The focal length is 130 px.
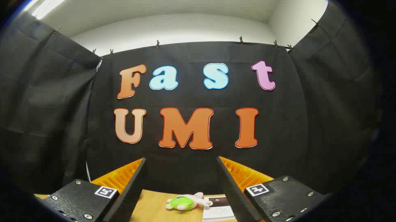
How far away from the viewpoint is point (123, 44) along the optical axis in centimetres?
148.6

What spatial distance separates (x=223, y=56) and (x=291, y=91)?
633 millimetres

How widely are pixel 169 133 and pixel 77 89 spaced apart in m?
0.912

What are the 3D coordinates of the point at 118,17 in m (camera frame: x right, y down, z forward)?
(-1.401, -1.959, 1.525)

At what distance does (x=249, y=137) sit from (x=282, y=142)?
264mm

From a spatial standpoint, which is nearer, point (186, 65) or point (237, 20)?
point (186, 65)

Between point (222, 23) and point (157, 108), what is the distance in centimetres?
183.4

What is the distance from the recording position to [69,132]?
645 millimetres

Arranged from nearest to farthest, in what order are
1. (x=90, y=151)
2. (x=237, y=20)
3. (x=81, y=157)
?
1. (x=81, y=157)
2. (x=90, y=151)
3. (x=237, y=20)

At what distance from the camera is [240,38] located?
3.331 feet

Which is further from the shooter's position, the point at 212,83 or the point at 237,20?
the point at 237,20

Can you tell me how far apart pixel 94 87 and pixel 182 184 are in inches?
46.79

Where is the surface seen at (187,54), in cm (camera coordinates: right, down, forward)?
(-7.8, -52.3, 99.6)

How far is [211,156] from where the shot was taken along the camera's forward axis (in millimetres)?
791

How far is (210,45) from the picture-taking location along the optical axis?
101.4 cm

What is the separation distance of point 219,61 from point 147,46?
27.48 inches

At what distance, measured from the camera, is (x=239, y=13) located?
1581 mm

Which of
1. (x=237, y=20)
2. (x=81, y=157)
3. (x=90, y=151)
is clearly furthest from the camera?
(x=237, y=20)

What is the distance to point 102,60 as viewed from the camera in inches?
41.06

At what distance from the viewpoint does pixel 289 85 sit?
0.880 meters

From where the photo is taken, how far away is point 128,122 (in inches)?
34.22

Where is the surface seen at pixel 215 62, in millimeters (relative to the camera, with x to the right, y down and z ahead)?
(145, -423, 961)

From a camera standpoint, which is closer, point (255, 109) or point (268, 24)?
point (255, 109)
